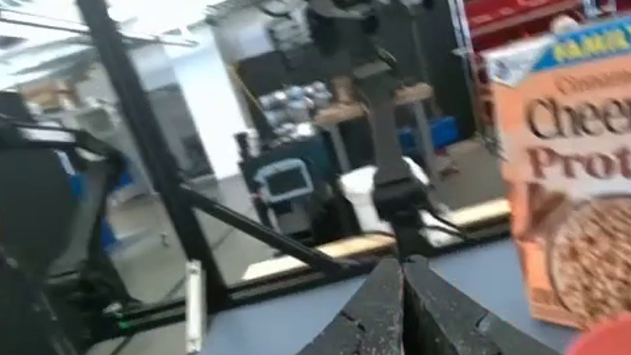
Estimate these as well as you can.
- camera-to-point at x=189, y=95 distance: 5164 mm
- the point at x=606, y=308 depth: 381 mm
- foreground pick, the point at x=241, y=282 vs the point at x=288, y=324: The point at x=288, y=324
